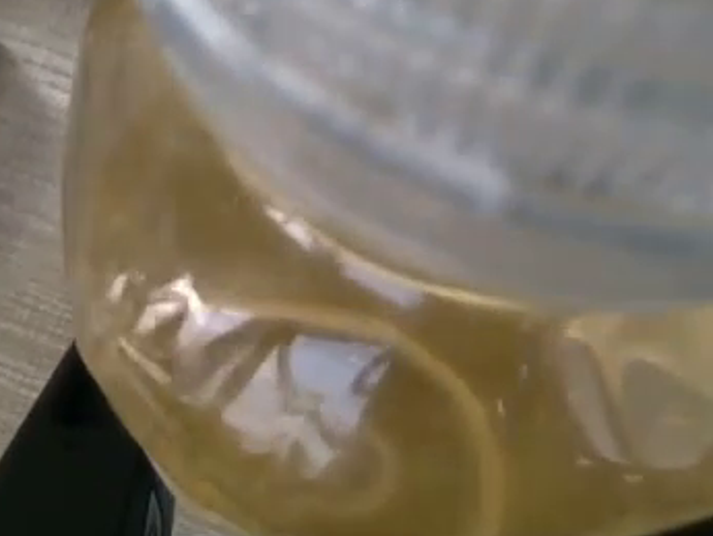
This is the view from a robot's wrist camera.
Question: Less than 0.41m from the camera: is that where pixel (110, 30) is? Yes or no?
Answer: Yes

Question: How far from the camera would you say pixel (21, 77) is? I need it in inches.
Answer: 7.3in

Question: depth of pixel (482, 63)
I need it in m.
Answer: 0.197m

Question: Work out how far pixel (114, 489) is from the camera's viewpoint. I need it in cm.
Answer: 7.3cm

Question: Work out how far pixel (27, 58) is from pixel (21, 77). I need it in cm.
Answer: 0.6cm

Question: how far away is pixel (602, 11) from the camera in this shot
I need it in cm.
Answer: 20.1cm

